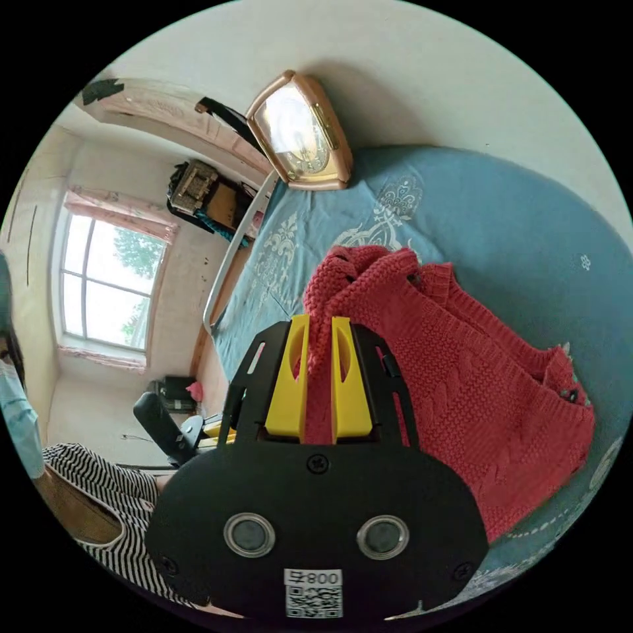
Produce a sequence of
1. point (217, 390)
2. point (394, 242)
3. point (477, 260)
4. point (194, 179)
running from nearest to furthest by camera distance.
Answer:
point (477, 260), point (394, 242), point (194, 179), point (217, 390)

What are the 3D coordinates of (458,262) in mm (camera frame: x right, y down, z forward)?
(218, -94, 234)

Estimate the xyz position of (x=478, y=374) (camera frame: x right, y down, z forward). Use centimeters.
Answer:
(20.1, 6.5, 17.7)

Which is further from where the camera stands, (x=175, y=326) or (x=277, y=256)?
(x=175, y=326)

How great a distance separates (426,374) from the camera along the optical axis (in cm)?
21.9

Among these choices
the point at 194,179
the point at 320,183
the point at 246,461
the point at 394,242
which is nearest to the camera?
the point at 246,461

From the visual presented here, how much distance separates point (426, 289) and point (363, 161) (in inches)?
17.21

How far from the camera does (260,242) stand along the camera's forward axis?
73.8cm

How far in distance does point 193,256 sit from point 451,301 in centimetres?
315.5

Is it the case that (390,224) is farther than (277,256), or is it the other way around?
(277,256)

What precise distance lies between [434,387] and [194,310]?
138.00 inches

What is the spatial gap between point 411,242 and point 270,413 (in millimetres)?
347

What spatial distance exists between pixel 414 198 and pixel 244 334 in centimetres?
68.3

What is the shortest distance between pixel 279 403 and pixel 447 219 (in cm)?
36.9

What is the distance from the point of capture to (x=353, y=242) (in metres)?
0.394

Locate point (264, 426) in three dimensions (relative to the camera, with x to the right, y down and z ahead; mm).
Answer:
(-21, 39, 61)

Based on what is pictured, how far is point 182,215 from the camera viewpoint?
1511mm

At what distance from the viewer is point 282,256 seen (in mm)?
590

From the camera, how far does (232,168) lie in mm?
1211

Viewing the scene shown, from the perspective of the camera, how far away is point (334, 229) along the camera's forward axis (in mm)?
444

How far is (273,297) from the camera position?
22.85 inches

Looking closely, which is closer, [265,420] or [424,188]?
[265,420]

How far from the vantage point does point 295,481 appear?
4.0cm
